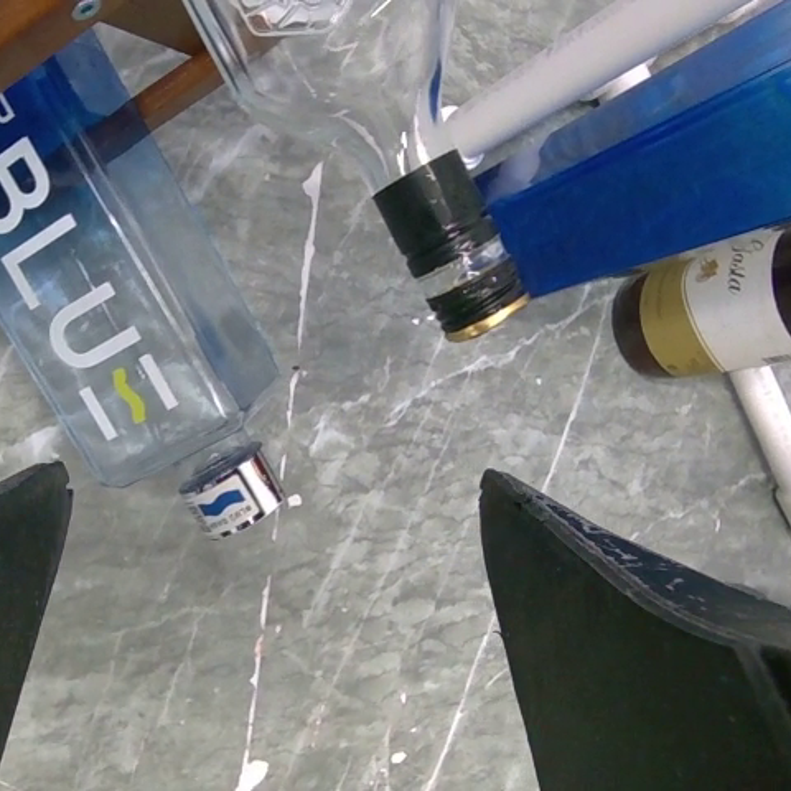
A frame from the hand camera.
Would shifting the gripper to the right, as the camera sees it, shrink its sideways misalignment with the bottle near [73, 223]? No
Would the NumPy slice img[:, :img.shape[1] // 2] include the bottle near [73, 223]? Yes
